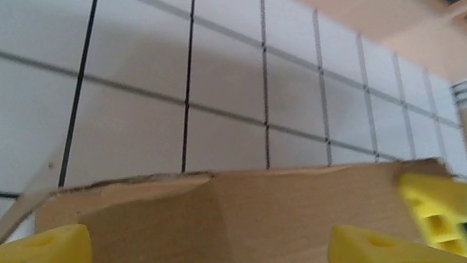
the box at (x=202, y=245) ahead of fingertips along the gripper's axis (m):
0.023
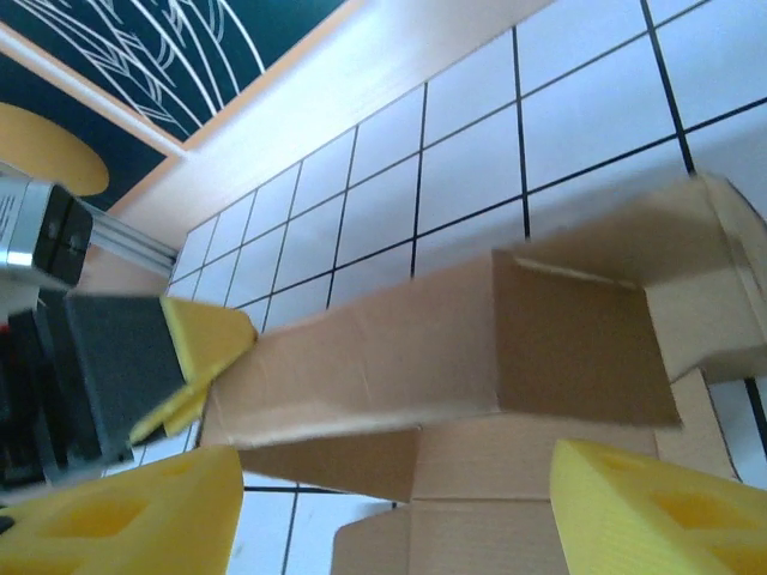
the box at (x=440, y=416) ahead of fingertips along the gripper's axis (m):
0.032
